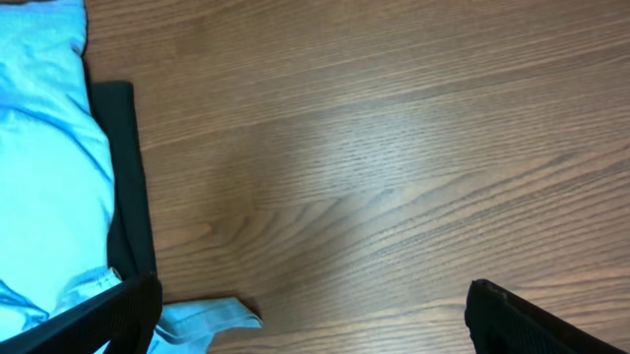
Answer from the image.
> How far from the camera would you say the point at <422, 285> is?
around 32.0 cm
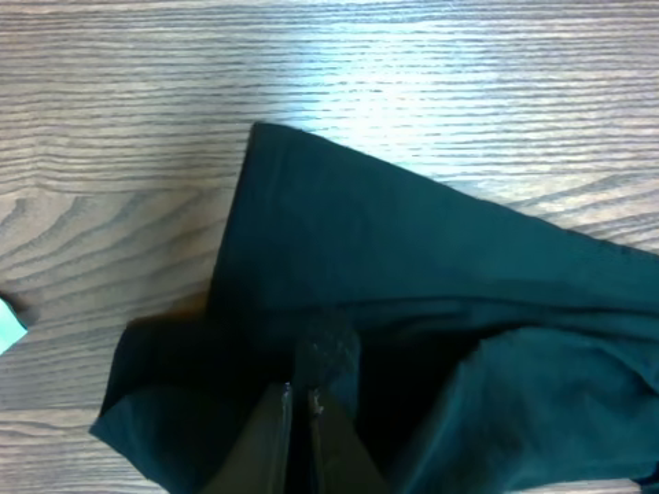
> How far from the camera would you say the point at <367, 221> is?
around 24.7 cm
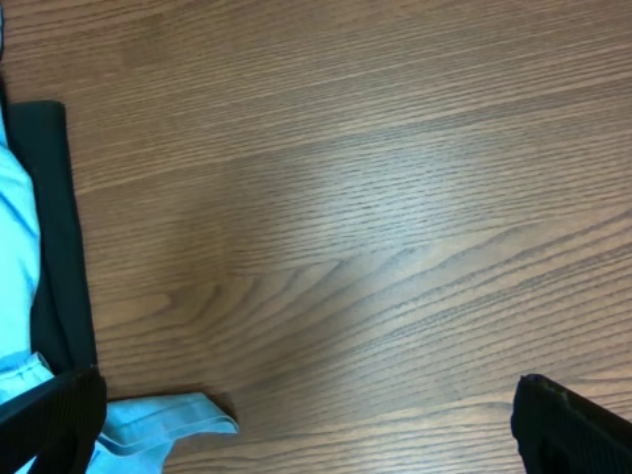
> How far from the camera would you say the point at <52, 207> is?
around 31.7 cm
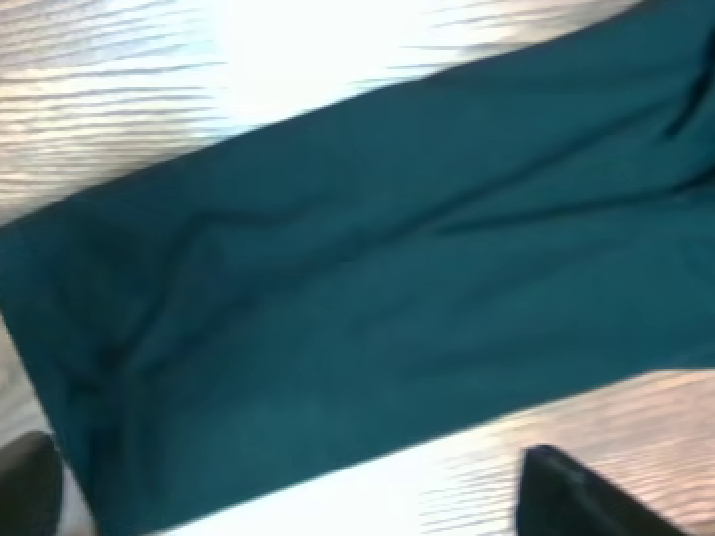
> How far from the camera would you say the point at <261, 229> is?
around 37.0 cm
